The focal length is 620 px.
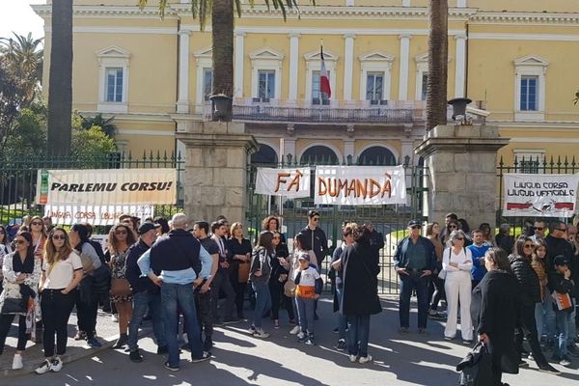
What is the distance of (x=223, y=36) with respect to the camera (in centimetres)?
1414

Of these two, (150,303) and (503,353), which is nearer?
(503,353)

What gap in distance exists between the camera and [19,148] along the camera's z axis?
26.2 metres

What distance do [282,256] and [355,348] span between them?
234 centimetres

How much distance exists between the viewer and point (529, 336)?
7527 millimetres

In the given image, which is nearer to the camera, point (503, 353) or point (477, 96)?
point (503, 353)

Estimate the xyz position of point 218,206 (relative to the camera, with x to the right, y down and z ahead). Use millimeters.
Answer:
(-1333, 263, 11641)

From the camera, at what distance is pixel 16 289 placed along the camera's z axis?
7266 millimetres

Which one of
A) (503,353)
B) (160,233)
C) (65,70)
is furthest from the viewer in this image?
(65,70)

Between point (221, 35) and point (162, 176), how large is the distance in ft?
12.8

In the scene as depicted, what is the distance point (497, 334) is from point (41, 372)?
16.5 ft

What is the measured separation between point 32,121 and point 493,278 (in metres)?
25.1

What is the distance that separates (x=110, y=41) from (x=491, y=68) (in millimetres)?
25141

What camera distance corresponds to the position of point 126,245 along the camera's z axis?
824 cm

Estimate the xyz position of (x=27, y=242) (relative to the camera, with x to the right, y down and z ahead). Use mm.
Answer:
(-3123, 592, 7387)

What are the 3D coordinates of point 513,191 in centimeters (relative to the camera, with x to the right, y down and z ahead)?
(435, -3, 1200)

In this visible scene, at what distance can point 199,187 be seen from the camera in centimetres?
1165

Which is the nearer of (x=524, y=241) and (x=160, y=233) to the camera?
(x=524, y=241)

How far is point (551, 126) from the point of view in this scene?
40.5m

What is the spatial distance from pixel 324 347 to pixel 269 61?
34248 mm

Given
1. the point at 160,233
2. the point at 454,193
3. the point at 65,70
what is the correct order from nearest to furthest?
the point at 160,233 < the point at 454,193 < the point at 65,70

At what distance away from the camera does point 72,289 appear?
719 cm

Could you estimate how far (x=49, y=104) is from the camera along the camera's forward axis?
15.9 m
